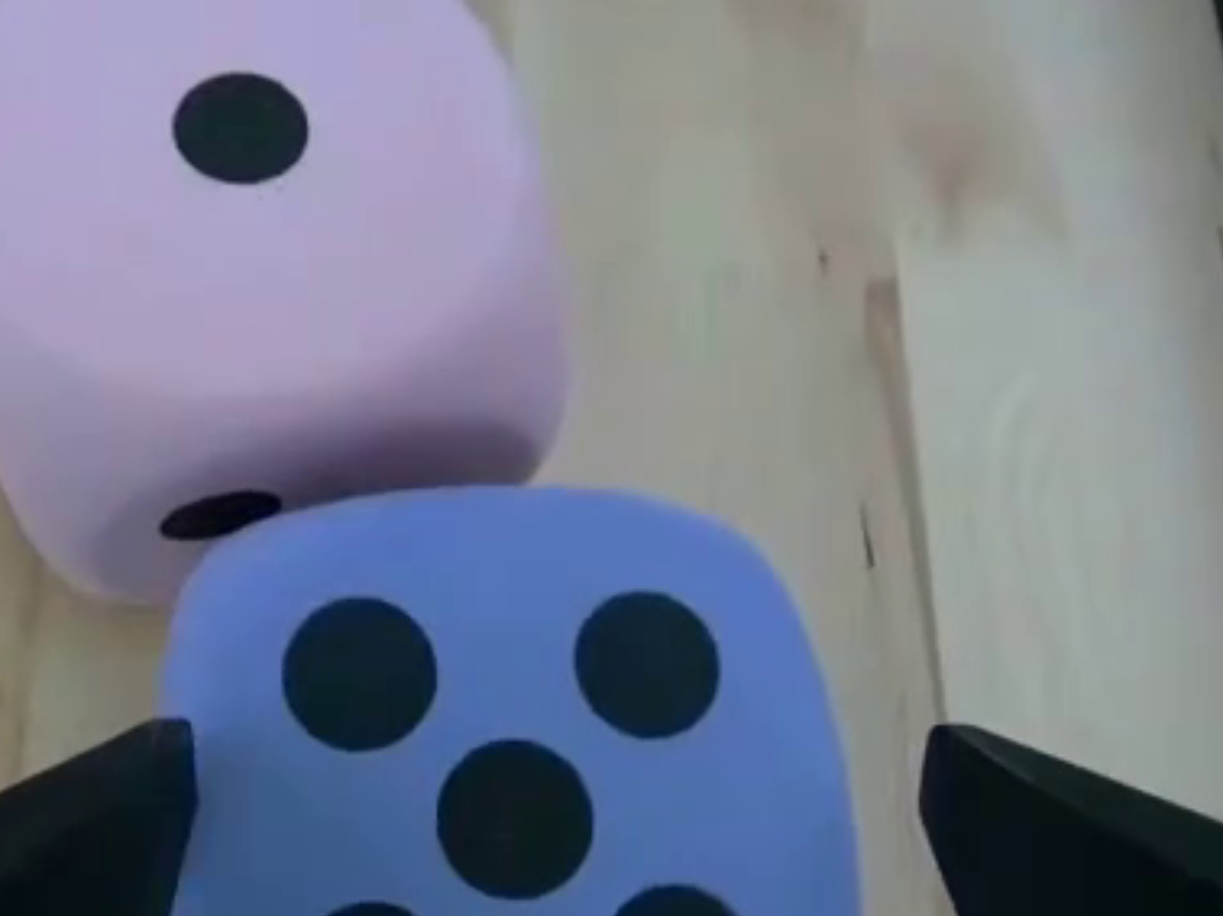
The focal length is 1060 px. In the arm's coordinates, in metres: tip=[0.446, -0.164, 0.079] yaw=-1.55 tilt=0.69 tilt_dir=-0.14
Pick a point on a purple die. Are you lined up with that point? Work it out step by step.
Purple die: pixel (503, 817)
Going straight down, the gripper lands at: (556, 768)
Gap right in the picture: about -0.006 m
Gap up in the picture: about -0.006 m
Picture right, in the arm's axes = (cos(yaw), sin(yaw)) = (cos(-1.55), sin(-1.55)) = (0.021, -1.000)
Picture up, in the arm's axes = (-sin(yaw), cos(yaw)) = (1.000, 0.021)
Move = gap right * picture right + gap up * picture up = -0.006 * (0.021, -1.000) + (-0.006) * (1.000, 0.021) = (-0.006, 0.006) m
New position = tip + move = (0.446, -0.164) + (-0.006, 0.006) = (0.440, -0.158) m
Length of the move = sqrt((-0.006)^2 + 0.006^2) = 0.008 m
Lined up (within 0.02 m)? 0.008 < 0.02, so yes
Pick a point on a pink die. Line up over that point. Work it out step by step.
Pink die: pixel (237, 273)
Going straight down, the gripper lands at: (556, 768)
Gap right in the picture: about -0.039 m
Gap up in the picture: about 0.059 m
Picture right, in the arm's axes = (cos(yaw), sin(yaw)) = (cos(-1.55), sin(-1.55)) = (0.021, -1.000)
Picture up, in the arm's axes = (-sin(yaw), cos(yaw)) = (1.000, 0.021)
Move = gap right * picture right + gap up * picture up = -0.039 * (0.021, -1.000) + 0.059 * (1.000, 0.021) = (0.058, 0.040) m
New position = tip + move = (0.446, -0.164) + (0.058, 0.040) = (0.504, -0.124) m
Length of the move = sqrt(0.058^2 + 0.040^2) = 0.070 m
Lined up to begin with (within 0.02 m)? 0.070 >= 0.02, so no
